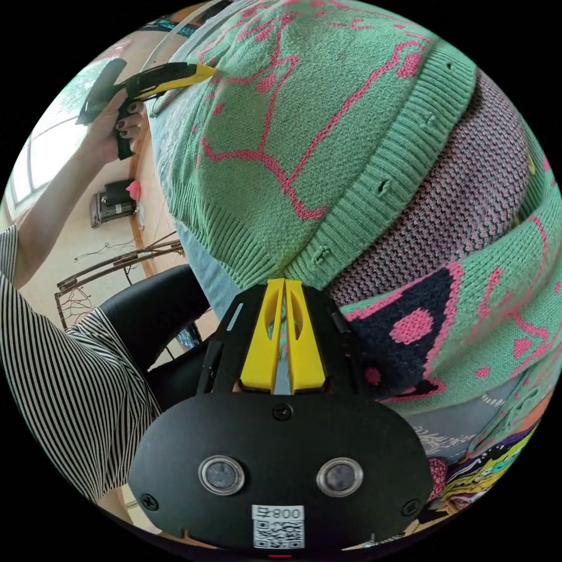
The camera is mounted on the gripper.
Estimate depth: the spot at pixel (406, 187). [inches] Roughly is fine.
3 in
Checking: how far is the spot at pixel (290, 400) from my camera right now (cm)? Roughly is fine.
5 cm
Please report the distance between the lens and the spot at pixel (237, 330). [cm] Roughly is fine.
8 cm
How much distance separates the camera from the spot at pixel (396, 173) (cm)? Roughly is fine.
8 cm
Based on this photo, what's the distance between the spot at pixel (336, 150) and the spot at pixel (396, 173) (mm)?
50 mm
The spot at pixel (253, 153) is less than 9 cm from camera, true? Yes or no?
no
